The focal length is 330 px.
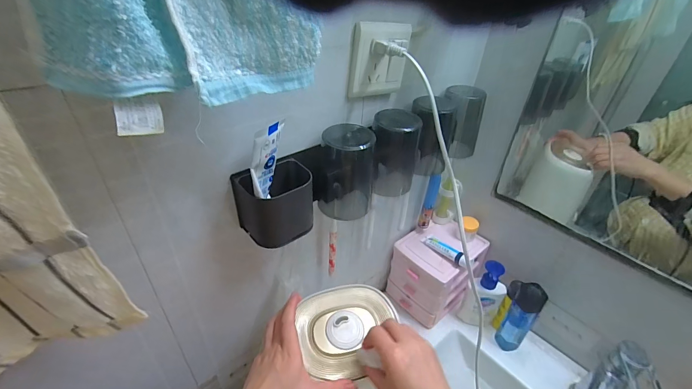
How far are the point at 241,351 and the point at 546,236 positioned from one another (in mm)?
576

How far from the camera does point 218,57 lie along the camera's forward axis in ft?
0.716

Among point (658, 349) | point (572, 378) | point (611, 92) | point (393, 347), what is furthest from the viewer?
point (611, 92)

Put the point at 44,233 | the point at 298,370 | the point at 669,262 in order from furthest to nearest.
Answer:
the point at 669,262, the point at 298,370, the point at 44,233

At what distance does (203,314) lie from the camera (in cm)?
42.2

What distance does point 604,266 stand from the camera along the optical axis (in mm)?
549

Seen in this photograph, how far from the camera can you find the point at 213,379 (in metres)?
0.507

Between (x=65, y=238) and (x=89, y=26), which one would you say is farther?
(x=65, y=238)

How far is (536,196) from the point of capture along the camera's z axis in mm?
883

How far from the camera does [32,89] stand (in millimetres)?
221

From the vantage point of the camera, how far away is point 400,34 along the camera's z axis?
1.298 ft

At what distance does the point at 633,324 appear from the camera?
54.7 cm

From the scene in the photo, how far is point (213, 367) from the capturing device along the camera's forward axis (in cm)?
49.1

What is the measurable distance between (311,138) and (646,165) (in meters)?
0.824

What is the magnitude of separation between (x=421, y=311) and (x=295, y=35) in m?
0.617

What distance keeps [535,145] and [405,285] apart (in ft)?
1.960

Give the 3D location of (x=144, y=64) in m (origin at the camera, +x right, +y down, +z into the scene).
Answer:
(-0.109, -0.071, 0.176)

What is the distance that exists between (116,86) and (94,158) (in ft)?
0.410

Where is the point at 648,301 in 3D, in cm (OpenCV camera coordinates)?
(47.8, 16.8, 51.3)

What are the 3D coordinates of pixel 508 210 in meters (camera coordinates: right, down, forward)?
(0.320, 0.032, 0.639)

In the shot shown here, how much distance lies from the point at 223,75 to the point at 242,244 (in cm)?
23.7

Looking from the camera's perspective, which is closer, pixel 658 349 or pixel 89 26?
pixel 89 26
